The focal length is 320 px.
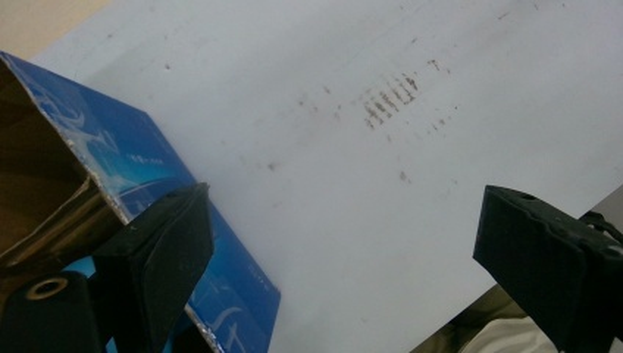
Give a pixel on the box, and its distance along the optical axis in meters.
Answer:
(159,183), 0.248 meters

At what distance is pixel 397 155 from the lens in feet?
1.161

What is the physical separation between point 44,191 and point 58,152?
4.4 centimetres

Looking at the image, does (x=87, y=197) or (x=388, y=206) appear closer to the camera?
(x=87, y=197)

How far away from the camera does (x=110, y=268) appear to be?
0.198 feet

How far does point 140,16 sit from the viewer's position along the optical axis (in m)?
0.343

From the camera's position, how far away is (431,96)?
356mm

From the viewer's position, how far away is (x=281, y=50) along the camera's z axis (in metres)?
0.348

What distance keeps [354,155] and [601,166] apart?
0.287 m

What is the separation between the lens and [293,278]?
1.142ft

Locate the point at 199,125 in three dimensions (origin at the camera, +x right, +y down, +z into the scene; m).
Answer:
(-0.122, -0.055, 0.344)

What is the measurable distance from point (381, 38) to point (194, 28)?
20.5 centimetres

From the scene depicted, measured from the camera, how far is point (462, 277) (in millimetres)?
358

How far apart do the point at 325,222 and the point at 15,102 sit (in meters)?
0.275

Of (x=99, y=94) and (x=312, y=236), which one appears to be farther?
(x=312, y=236)

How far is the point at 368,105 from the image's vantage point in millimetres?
352

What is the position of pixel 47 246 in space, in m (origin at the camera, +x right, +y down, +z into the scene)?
(-0.185, 0.048, 0.221)
